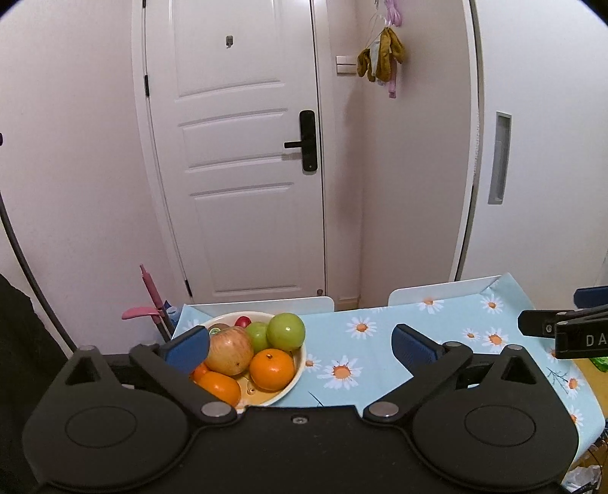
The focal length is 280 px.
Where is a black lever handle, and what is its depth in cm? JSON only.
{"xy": [306, 142], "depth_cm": 116.3}
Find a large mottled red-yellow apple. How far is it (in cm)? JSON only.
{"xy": [228, 350], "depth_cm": 34.8}
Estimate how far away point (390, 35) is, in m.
0.541
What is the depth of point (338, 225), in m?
1.384
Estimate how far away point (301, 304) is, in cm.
50.4
